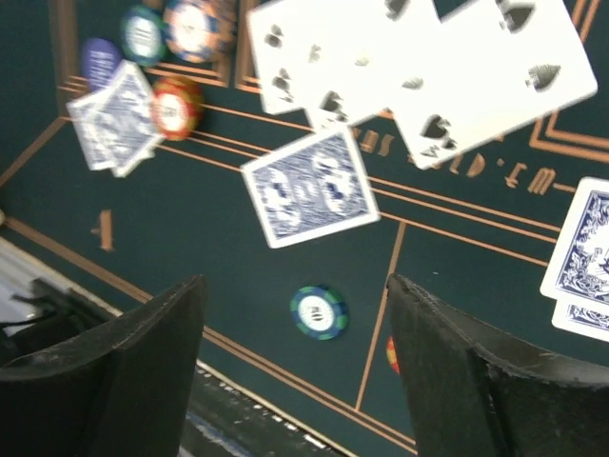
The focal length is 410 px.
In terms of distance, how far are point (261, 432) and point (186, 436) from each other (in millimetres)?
105

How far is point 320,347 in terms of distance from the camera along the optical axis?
0.990 feet

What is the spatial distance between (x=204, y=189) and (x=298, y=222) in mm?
88

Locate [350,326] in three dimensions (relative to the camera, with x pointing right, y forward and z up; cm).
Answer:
(3.2, 28.3, -6.7)

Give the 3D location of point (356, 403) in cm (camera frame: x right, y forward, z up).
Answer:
(3.8, 29.8, -12.7)

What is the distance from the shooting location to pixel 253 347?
0.339 m

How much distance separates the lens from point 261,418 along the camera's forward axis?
355mm

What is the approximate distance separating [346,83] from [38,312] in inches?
18.93

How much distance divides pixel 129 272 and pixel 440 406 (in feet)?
1.210

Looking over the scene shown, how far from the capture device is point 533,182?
0.206 metres

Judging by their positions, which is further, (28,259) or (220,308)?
(28,259)

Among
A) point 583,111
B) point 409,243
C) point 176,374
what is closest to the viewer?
point 176,374

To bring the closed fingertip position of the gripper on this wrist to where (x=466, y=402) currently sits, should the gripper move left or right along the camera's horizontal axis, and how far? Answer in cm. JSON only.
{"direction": "right", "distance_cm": 3.7}

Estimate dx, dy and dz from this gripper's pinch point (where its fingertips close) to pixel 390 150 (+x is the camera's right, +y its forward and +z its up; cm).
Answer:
(5.4, 9.1, 7.3)

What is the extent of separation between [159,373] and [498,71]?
0.198 meters

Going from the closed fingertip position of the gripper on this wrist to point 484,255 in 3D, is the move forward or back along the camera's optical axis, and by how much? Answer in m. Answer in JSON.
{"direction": "forward", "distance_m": 0.078}

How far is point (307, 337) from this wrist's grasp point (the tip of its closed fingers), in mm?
167

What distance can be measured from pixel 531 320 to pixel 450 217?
0.228ft

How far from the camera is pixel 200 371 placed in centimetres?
38.3

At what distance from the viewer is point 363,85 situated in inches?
9.35

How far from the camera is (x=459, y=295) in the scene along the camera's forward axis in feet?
0.785

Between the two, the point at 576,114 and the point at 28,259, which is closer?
the point at 576,114

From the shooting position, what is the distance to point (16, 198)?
489 millimetres

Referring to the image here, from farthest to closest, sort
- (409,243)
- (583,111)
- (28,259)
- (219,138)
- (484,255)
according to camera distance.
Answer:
(28,259), (219,138), (409,243), (484,255), (583,111)

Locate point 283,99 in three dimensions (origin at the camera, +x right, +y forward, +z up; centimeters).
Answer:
(-1.4, 26.7, 8.3)

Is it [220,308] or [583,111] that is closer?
[583,111]

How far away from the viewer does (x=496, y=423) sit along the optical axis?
0.232 feet
